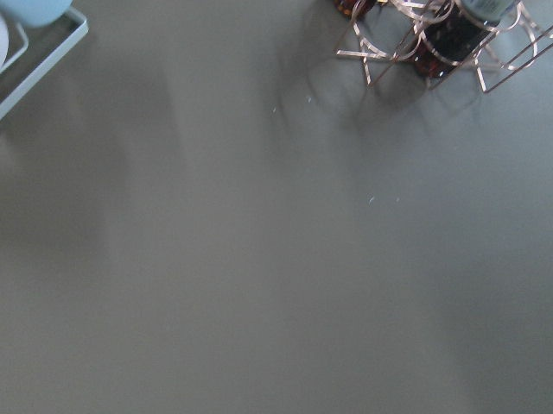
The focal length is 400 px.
pixel (209, 310) depth value	35.9 cm
distance from camera to pixel (491, 107)	50.8 cm
closer to camera (pixel (29, 358) vs pixel (246, 156))	pixel (29, 358)
est. distance pixel (209, 310) to pixel (505, 197)	37.2 cm
camera depth of pixel (505, 197)	48.2 cm
pixel (240, 45) camera distance	43.1 cm
pixel (381, 21) camera distance	49.1 cm
